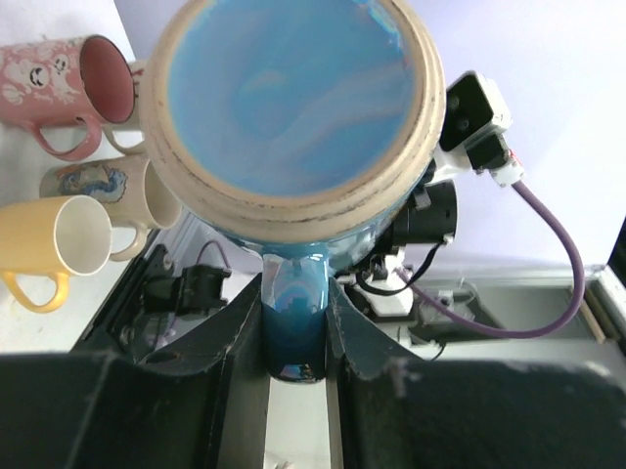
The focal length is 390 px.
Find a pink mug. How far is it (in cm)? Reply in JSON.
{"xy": [66, 82], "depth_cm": 36.0}
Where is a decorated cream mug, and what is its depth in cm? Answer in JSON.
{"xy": [124, 183], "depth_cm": 42.2}
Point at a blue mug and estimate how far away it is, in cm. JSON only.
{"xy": [291, 114], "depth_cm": 9.9}
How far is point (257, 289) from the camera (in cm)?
12.3
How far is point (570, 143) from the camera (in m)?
0.720
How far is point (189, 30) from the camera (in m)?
0.100
